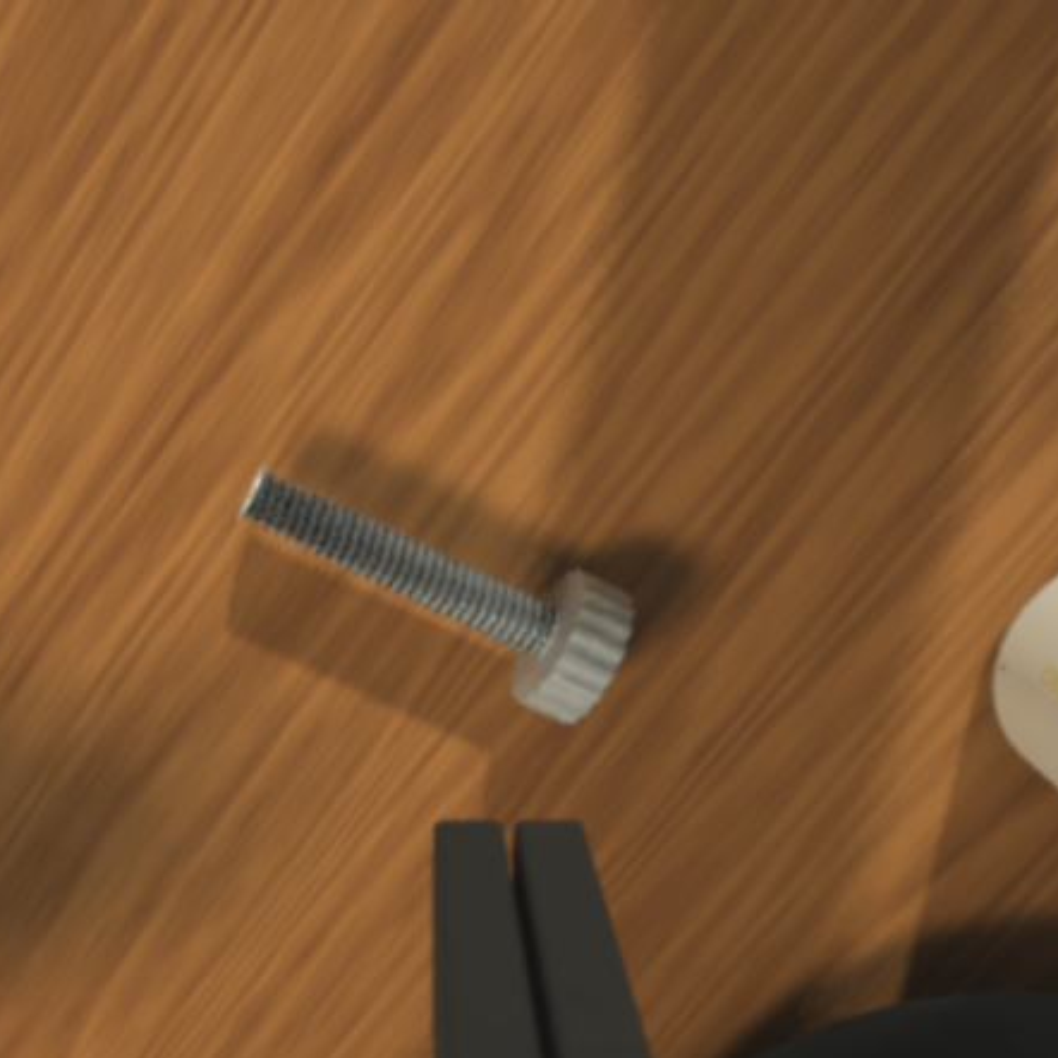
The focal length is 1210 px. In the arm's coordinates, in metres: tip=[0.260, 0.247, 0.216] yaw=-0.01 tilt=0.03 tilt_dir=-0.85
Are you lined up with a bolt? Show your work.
Bolt: at (551, 633)
Spot straight below the gripper: (435, 536)
Gap right in the image ≈ 0.021 m
Gap up in the image ≈ -0.015 m
Image right, in the arm's axes = (cos(yaw), sin(yaw)) = (cos(-0.01), sin(-0.01)) = (1.000, -0.010)
Image up, in the arm's axes = (-sin(yaw), cos(yaw)) = (0.010, 1.000)
Move = gap right * image right + gap up * image up = 0.021 * (1.000, -0.010) + (-0.015) * (0.010, 1.000) = (0.021, -0.015) m
Target = tip + move = (0.260, 0.247) + (0.021, -0.015) = (0.281, 0.232) m
Distance to move = sqrt(0.021^2 + (-0.015)^2) = 0.026 m
Lined up (within 0.02 m)? 0.026 >= 0.02, so no
